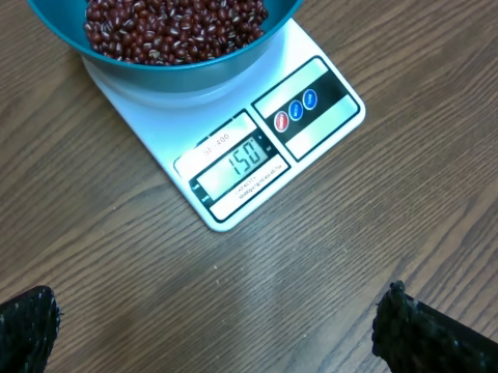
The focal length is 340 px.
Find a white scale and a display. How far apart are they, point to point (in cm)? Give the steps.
White scale: at (234, 136), depth ≈ 24.6 cm
Display: at (234, 166), depth ≈ 24.4 cm
Offset in the image plane ≈ 2.2 cm
Depth offset = 24.6 - 24.4 = 0.2 cm
Distance = √(offset in the image plane² + depth offset²) = √(2.2² + 0.2²) = 2.2 cm
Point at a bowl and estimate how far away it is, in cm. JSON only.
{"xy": [184, 83], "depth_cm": 20.1}
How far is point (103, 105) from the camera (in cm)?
27.0
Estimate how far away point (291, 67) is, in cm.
25.5
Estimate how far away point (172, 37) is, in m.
0.22
